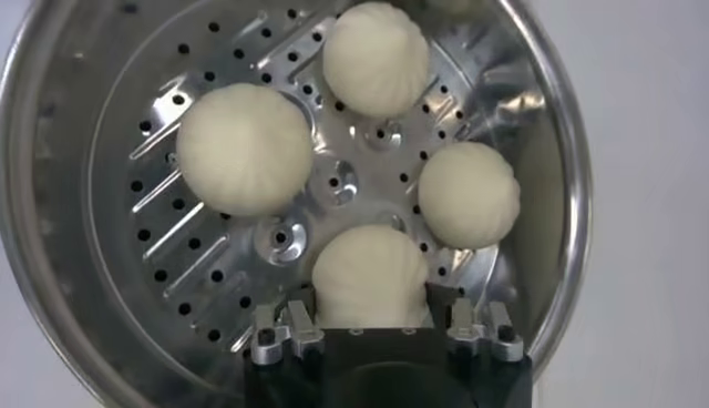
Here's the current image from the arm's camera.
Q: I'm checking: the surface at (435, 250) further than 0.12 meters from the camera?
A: Yep.
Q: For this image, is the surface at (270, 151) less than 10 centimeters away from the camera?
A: Nope.
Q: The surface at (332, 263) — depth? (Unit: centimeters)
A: 23.2 centimeters.
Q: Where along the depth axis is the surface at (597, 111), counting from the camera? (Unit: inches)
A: It's roughly 15.2 inches from the lens.
